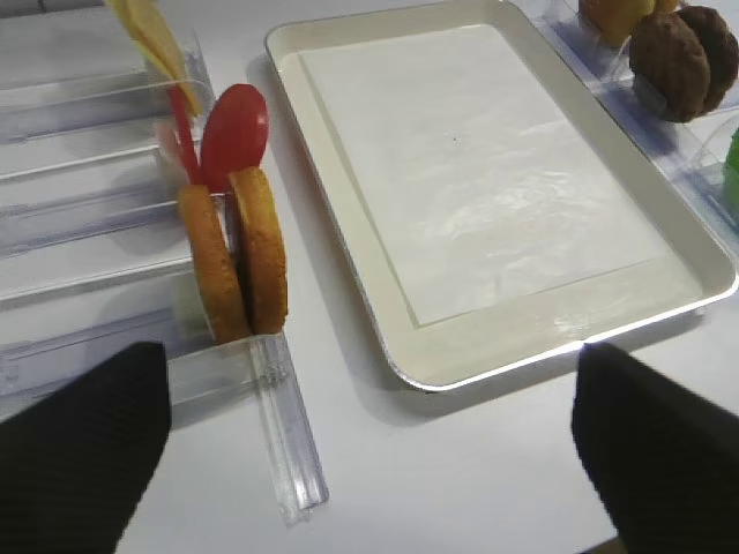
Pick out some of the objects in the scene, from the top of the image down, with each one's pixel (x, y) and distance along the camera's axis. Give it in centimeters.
yellow cheese slice: [147, 27]; 40.7 cm
white paper sheet: [478, 191]; 44.4 cm
beige tray: [492, 218]; 42.9 cm
orange bread slice: [262, 246]; 28.2 cm
orange bread slice: [221, 294]; 28.2 cm

